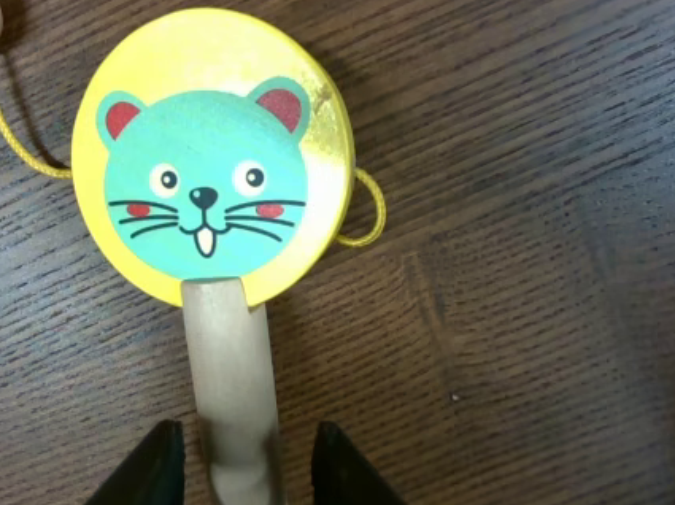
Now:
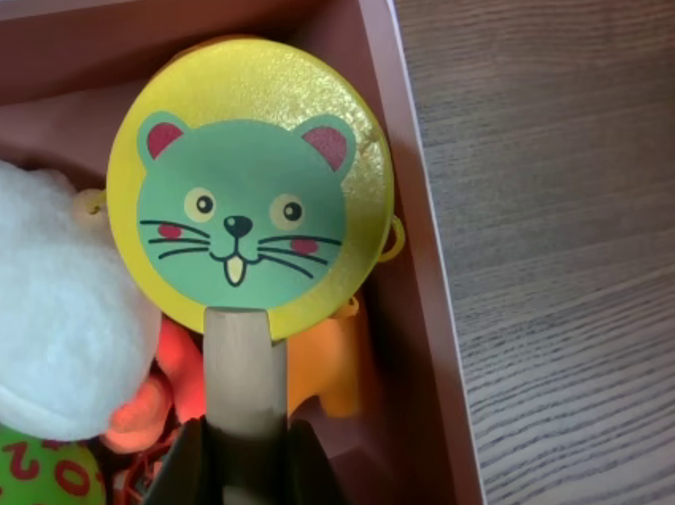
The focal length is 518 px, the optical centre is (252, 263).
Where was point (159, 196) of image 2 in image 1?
moved
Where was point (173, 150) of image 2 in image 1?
moved
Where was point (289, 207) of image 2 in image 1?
moved
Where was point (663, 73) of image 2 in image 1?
out of view
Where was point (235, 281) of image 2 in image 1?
moved
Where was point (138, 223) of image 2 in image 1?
moved
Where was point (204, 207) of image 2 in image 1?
moved
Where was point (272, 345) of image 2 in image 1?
moved
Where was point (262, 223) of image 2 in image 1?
moved
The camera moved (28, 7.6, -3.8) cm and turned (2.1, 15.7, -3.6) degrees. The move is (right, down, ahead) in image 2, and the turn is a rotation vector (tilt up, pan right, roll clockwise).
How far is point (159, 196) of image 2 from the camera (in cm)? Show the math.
Same point in image 1: it moved, so can't triangulate
Depth ≈ 8.9 cm
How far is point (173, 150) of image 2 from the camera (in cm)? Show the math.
Same point in image 1: it moved, so can't triangulate
Depth ≈ 8.8 cm
